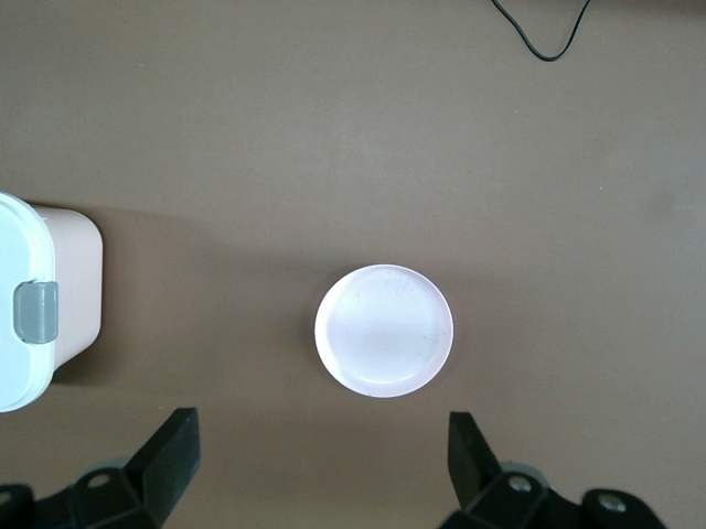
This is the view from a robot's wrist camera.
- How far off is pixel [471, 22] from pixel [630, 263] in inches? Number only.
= 14.9
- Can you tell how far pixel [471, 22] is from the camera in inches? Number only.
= 20.9
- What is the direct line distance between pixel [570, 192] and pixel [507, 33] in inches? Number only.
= 8.6
